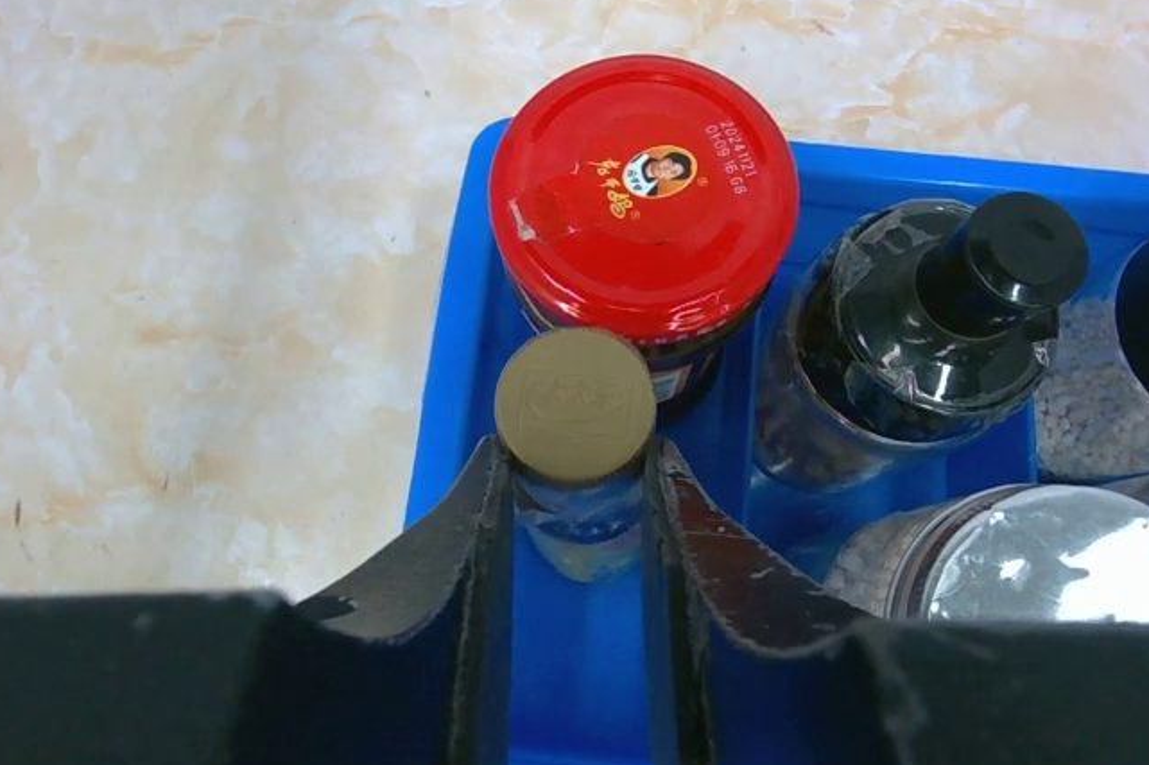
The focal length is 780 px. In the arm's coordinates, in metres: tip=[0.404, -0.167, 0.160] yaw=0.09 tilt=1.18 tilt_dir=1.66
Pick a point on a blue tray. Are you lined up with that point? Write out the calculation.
Blue tray: at (581, 681)
Where the gripper would land if lowered vertically: (580, 460)
Offset right in the picture ≈ 0.001 m
Offset up in the picture ≈ -0.050 m
Picture right, in the arm's axes = (cos(yaw), sin(yaw)) = (cos(0.09), sin(0.09)) = (0.996, 0.090)
Picture up, in the arm's axes = (-sin(yaw), cos(yaw)) = (-0.090, 0.996)
Move = offset right * picture right + offset up * picture up = 0.001 * (0.996, 0.090) + (-0.050) * (-0.090, 0.996) = (0.005, -0.050) m
Target = tip + move = (0.404, -0.167) + (0.005, -0.050) = (0.409, -0.217) m
Distance to move = sqrt(0.005^2 + (-0.050)^2) = 0.050 m
Lined up (within 0.02 m)? 0.050 >= 0.02, so no
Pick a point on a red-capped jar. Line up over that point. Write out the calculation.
Red-capped jar: at (644, 185)
Where the gripper would land if lowered vertically: (580, 460)
Offset right in the picture ≈ 0.012 m
Offset up in the picture ≈ 0.053 m
Picture right, in the arm's axes = (cos(yaw), sin(yaw)) = (cos(0.09), sin(0.09)) = (0.996, 0.090)
Picture up, in the arm's axes = (-sin(yaw), cos(yaw)) = (-0.090, 0.996)
Move = offset right * picture right + offset up * picture up = 0.012 * (0.996, 0.090) + 0.053 * (-0.090, 0.996) = (0.007, 0.054) m
Target = tip + move = (0.404, -0.167) + (0.007, 0.054) = (0.411, -0.113) m
Distance to move = sqrt(0.007^2 + 0.054^2) = 0.054 m
Lined up before the move (within 0.02 m)? 0.054 >= 0.02, so no
